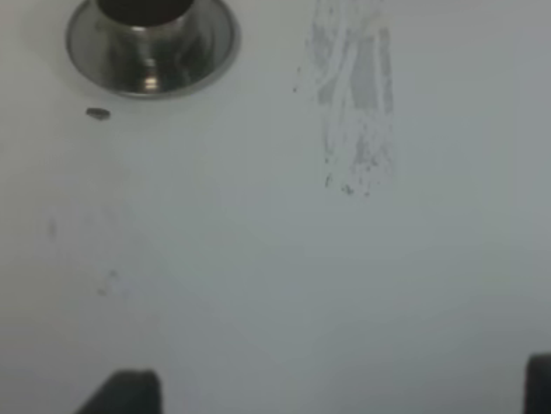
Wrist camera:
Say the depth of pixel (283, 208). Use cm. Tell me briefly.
From where the picture was taken, pixel (283, 208) is about 43 centimeters away.

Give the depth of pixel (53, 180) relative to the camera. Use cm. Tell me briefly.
Pixel (53, 180) sits 44 centimeters from the camera.

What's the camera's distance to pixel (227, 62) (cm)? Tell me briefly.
The z-distance from the camera to pixel (227, 62) is 48 centimeters.

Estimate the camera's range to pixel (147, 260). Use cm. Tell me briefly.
Pixel (147, 260) sits 41 centimeters from the camera.

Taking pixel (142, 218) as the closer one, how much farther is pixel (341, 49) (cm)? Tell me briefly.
Depth-wise, pixel (341, 49) exceeds pixel (142, 218) by 7 centimeters.

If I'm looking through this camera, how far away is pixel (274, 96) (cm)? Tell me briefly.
From the viewpoint of this photo, pixel (274, 96) is 47 centimeters away.

